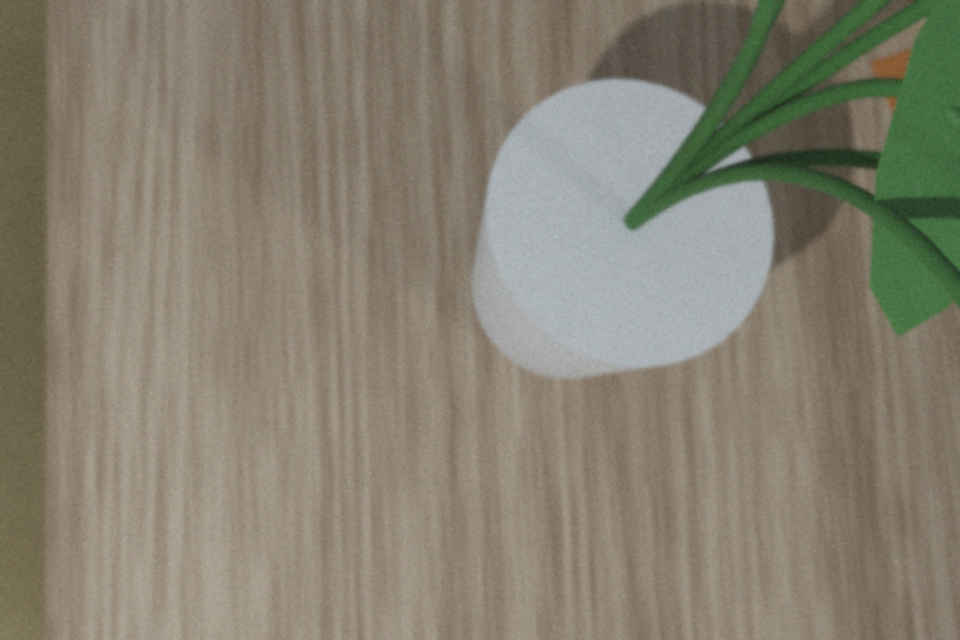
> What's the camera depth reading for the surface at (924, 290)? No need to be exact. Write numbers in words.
three hundred seventy-eight millimetres
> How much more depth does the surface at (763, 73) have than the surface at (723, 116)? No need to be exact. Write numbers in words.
one hundred ninety-one millimetres
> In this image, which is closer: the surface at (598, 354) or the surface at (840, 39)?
the surface at (840, 39)
